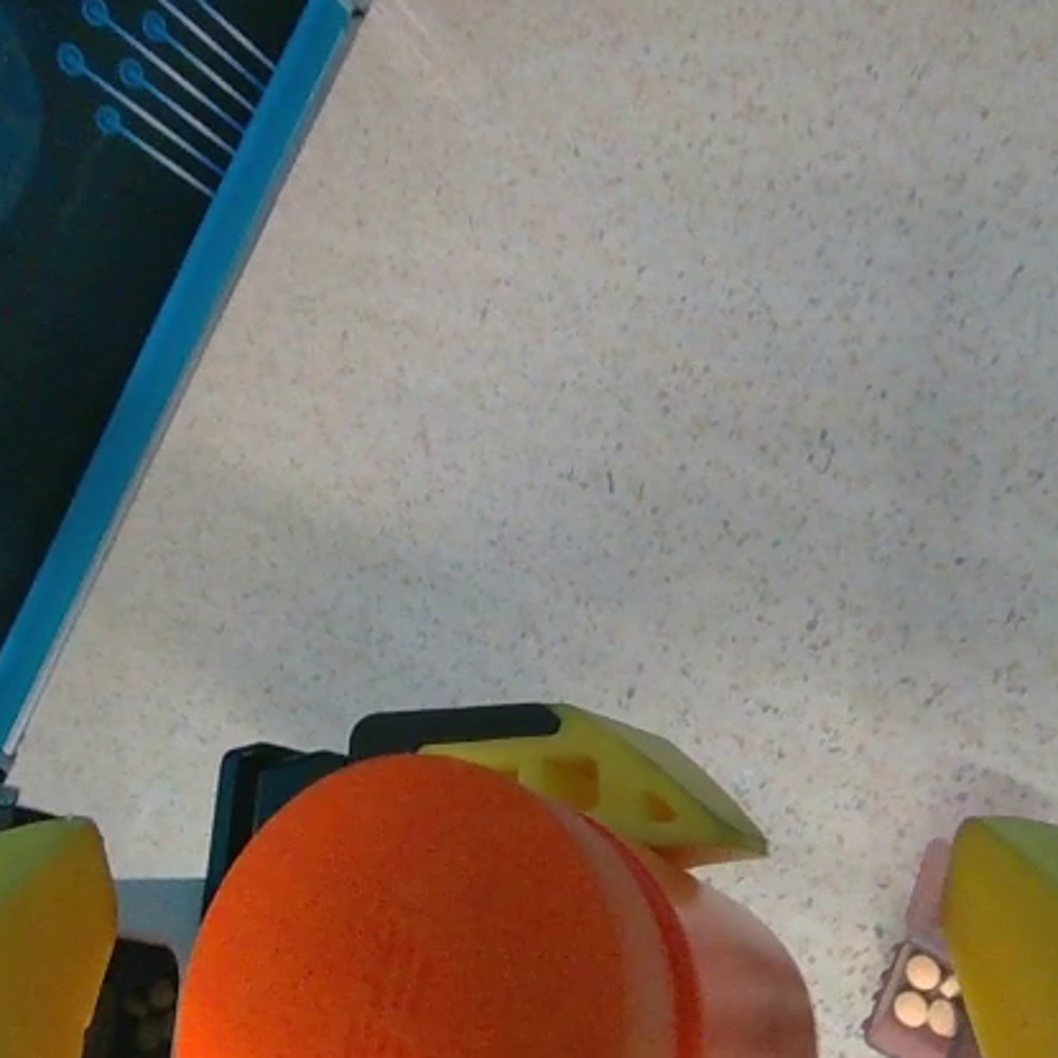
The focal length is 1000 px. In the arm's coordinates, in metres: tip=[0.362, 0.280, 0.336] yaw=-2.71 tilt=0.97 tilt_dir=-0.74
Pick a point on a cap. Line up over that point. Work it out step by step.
Cap: at (391, 939)
Spot straight below the gripper: (528, 870)
Gap right in the image ≈ -0.012 m
Gap up in the image ≈ -0.005 m
Image right, in the arm's axes = (cos(yaw), sin(yaw)) = (cos(-2.71), sin(-2.71)) = (-0.908, -0.418)
Image up, in the arm's axes = (-sin(yaw), cos(yaw)) = (0.418, -0.908)
Move = gap right × image right + gap up × image up = -0.012 × (-0.908, -0.418) + (-0.005) × (0.418, -0.908) = (0.009, 0.010) m
Target = tip + move = (0.362, 0.280) + (0.009, 0.010) = (0.371, 0.290) m
Distance to move = √(0.009² + 0.010²) = 0.013 m
Already lined up (within 0.02 m)? 0.013 < 0.02, so yes
